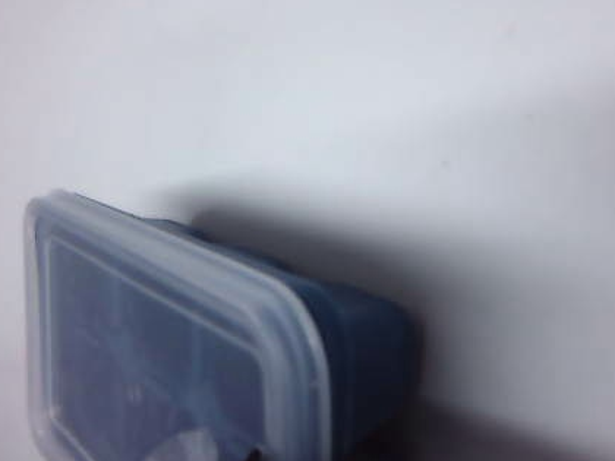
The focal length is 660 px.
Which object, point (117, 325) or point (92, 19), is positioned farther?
point (92, 19)

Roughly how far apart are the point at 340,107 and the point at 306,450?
76 millimetres

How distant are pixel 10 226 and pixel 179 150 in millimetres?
149

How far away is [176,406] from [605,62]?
93 mm

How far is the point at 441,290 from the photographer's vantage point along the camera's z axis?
0.406ft

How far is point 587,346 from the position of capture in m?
0.102

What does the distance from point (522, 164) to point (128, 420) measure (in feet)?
0.303

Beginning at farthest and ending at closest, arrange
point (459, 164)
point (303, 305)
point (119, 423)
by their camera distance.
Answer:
point (119, 423) → point (459, 164) → point (303, 305)

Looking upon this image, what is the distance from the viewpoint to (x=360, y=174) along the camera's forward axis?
139 millimetres

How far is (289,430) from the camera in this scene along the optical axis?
3.67 inches

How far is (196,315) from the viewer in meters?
0.112

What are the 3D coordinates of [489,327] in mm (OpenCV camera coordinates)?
(32, 17, 116)

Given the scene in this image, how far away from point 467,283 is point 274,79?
0.236 feet

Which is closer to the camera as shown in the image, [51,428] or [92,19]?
[51,428]

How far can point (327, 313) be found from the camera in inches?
3.90

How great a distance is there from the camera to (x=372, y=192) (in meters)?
0.137

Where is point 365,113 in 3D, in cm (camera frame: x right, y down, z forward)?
(1.2, -2.4, 13.7)

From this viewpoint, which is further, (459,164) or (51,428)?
(51,428)

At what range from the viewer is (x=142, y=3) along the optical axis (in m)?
0.210

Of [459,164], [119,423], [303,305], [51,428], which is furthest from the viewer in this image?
[51,428]

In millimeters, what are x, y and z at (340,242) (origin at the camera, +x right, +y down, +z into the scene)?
(7, 3, 145)

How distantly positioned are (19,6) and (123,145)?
0.114m

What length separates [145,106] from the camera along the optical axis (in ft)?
0.690
